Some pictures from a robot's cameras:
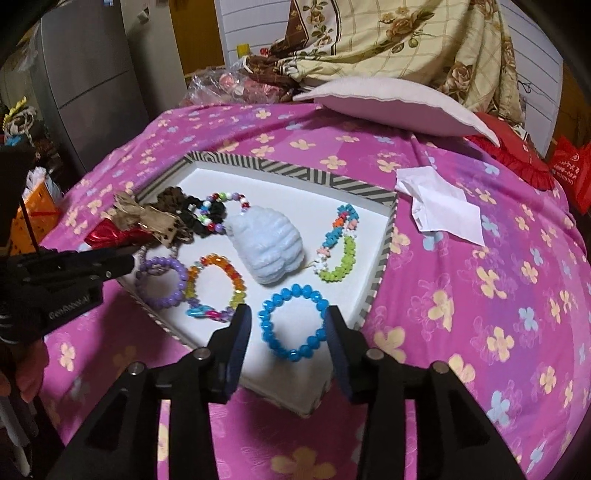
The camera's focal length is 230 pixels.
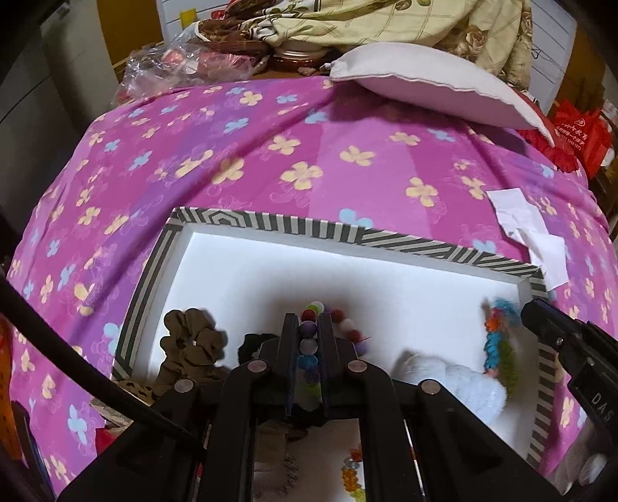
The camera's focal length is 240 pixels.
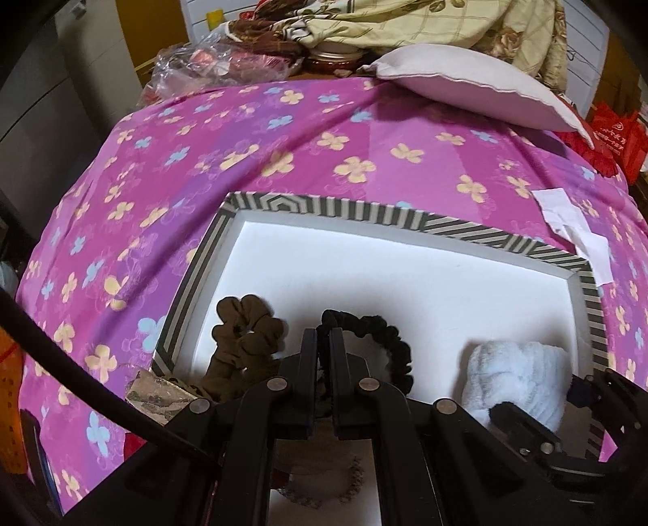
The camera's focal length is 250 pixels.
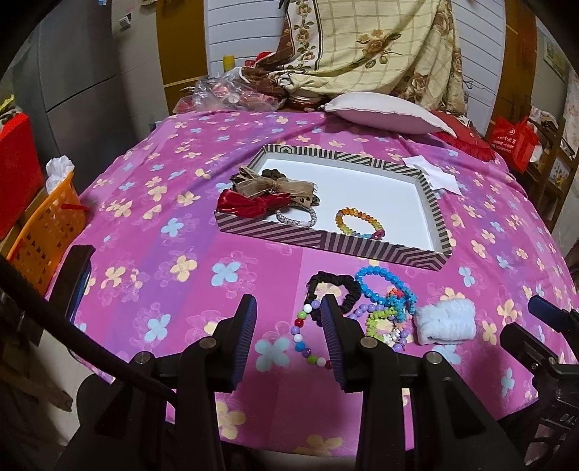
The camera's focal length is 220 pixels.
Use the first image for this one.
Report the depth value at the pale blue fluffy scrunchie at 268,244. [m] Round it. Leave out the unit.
0.18
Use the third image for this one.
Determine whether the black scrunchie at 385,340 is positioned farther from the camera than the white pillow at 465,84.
no
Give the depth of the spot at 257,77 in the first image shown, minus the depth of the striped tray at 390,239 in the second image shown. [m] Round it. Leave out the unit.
0.50
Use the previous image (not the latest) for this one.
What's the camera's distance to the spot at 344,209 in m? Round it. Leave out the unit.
0.17
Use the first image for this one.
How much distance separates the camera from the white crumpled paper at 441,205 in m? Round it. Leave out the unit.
0.23
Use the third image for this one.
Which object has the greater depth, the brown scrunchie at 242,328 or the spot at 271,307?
spot at 271,307
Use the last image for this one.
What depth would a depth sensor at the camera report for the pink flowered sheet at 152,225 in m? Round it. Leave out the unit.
0.32
